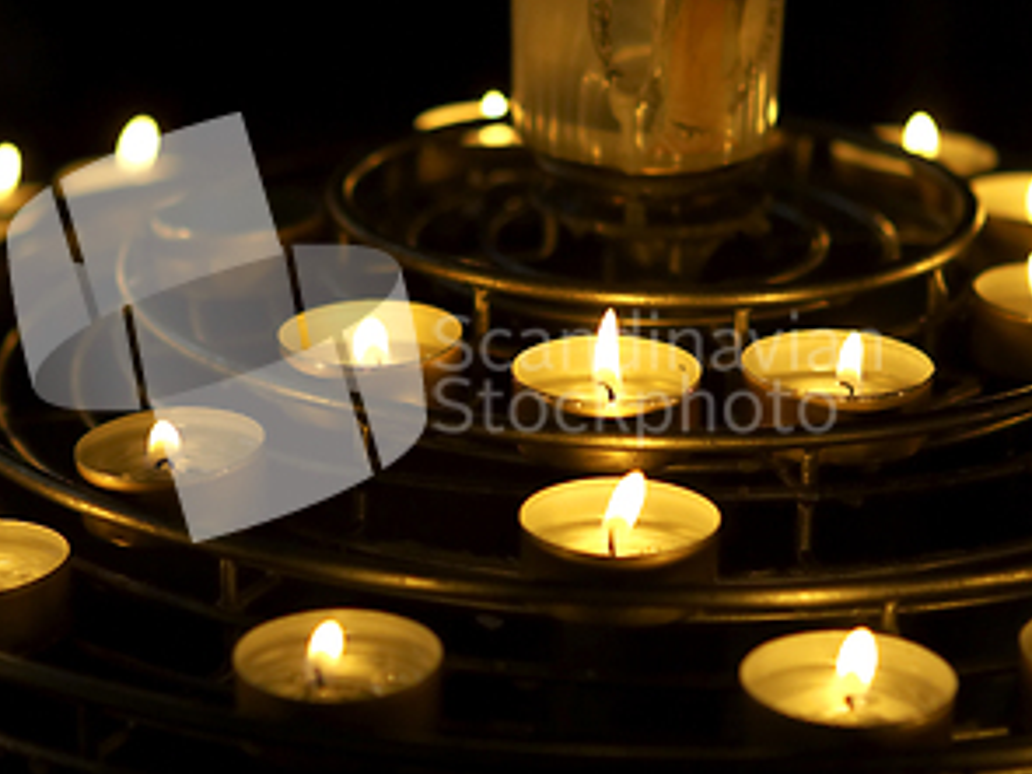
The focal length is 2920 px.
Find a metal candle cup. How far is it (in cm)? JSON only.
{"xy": [348, 681], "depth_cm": 54.1}
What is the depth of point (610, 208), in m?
0.689
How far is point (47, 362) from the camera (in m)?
0.704
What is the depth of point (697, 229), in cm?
67.6
